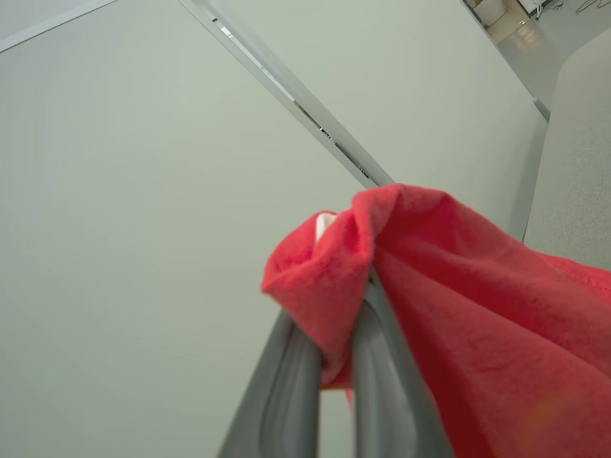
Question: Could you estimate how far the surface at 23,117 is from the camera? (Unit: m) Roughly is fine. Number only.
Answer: 0.43

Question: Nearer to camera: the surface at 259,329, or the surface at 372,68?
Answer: surface at 259,329

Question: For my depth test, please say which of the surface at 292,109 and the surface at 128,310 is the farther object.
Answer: surface at 292,109

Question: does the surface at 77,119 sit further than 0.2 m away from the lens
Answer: yes

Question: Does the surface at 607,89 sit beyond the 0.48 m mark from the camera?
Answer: yes

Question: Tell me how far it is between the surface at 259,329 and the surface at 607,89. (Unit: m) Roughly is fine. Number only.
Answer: 1.00

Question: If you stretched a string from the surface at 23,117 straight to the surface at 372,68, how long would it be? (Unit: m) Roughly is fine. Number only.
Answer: 0.70

